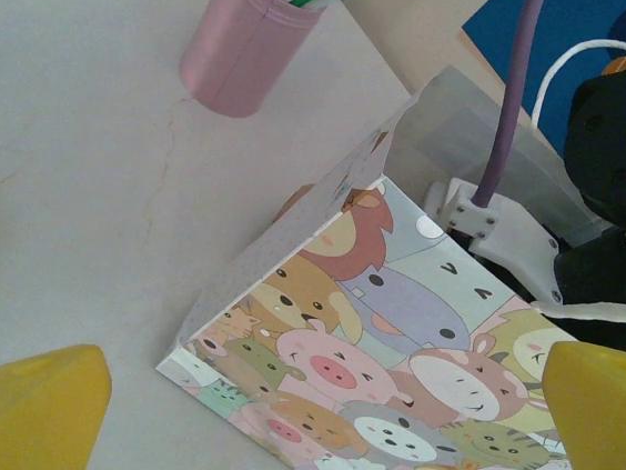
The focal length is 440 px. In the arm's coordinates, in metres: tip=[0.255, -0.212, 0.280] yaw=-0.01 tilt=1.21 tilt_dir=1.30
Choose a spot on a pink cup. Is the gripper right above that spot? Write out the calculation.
Pink cup: pixel (249, 36)
Going straight down, the gripper lands: below the picture
Error right in the picture ≈ 0.013 m
Error up in the picture ≈ 0.356 m
Picture right, in the arm's axes = (cos(yaw), sin(yaw)) = (cos(-0.01), sin(-0.01)) = (1.000, -0.010)
Picture up, in the arm's axes = (-sin(yaw), cos(yaw)) = (0.010, 1.000)
Move = error right × picture right + error up × picture up = 0.013 × (1.000, -0.010) + 0.356 × (0.010, 1.000) = (0.017, 0.356) m
Target = tip + move = (0.255, -0.212) + (0.017, 0.356) = (0.272, 0.144) m
Length of the move = √(0.017² + 0.356²) = 0.356 m
Lined up (within 0.02 m)? 0.356 ≥ 0.02, so no
